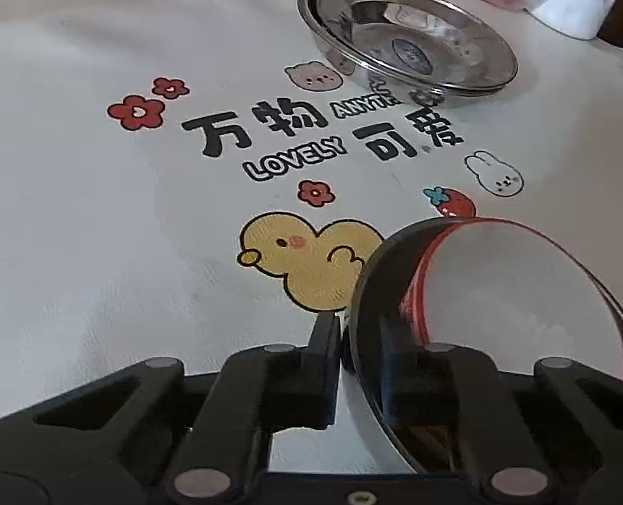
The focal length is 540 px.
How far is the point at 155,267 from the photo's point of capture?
0.220 metres

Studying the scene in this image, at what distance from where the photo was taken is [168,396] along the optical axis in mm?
88

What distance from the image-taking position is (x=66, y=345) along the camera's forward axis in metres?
0.187

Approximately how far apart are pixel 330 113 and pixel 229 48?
0.086 m

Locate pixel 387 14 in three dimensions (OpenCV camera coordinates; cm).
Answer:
(6.0, -19.3, 40.7)

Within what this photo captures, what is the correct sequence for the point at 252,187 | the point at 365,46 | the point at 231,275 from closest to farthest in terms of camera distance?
the point at 231,275
the point at 252,187
the point at 365,46

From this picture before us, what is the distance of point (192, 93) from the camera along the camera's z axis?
0.300m

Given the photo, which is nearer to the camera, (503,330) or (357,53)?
(503,330)

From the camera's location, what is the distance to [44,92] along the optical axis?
0.268 m

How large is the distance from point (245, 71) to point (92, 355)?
8.37 inches

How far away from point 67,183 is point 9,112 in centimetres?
6.5

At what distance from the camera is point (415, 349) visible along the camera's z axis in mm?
112

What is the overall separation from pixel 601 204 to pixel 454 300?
0.775 ft

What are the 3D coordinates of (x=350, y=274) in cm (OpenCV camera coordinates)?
(1.8, 1.0, 24.6)

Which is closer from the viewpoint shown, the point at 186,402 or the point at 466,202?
the point at 186,402

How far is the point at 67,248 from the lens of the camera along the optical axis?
0.213 metres

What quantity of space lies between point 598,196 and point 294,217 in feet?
0.758

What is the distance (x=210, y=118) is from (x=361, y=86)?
11.6 centimetres

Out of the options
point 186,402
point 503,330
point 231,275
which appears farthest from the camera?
point 231,275

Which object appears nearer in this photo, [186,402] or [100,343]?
[186,402]

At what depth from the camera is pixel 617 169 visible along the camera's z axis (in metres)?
0.380

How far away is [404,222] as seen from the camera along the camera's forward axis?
27.8 cm

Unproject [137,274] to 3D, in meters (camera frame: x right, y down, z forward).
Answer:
(-0.071, 0.010, 0.216)
